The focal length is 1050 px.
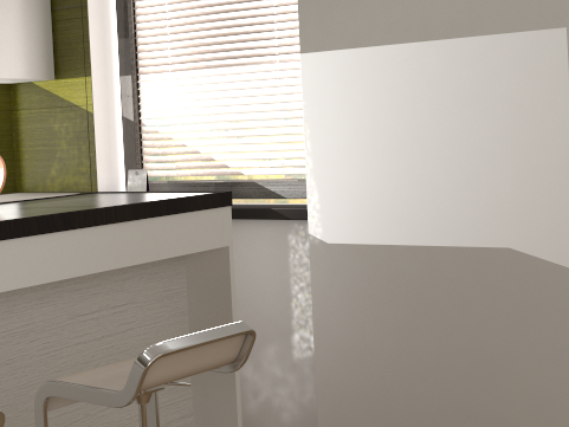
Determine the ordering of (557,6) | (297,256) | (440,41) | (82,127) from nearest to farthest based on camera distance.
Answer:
(557,6)
(440,41)
(297,256)
(82,127)

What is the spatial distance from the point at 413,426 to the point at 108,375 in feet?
5.46

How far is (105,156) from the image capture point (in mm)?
5042

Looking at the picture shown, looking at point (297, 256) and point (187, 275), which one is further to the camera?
point (297, 256)

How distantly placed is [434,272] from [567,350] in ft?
1.84

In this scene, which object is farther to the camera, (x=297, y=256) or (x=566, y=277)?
(x=297, y=256)

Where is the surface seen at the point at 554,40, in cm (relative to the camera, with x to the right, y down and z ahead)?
(93, -60, 357)

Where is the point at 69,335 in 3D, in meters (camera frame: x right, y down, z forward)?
(-0.69, 0.39, 3.41)

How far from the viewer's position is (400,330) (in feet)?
13.2

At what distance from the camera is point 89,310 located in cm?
349

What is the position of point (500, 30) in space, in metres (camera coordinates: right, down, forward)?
(0.77, -0.65, 3.68)

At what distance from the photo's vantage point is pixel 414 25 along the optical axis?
387 cm

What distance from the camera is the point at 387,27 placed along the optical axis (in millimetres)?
3931

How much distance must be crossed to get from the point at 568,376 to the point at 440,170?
861 mm

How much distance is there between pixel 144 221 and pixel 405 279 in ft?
3.64

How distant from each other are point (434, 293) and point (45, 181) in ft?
7.19

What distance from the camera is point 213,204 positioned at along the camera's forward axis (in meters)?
3.68

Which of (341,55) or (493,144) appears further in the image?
(341,55)

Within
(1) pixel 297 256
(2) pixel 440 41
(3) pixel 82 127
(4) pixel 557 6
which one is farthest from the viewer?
(3) pixel 82 127

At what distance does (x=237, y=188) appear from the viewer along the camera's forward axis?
473 centimetres

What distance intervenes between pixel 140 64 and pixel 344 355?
1802 millimetres

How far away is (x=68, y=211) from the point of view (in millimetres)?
3224

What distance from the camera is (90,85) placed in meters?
4.96
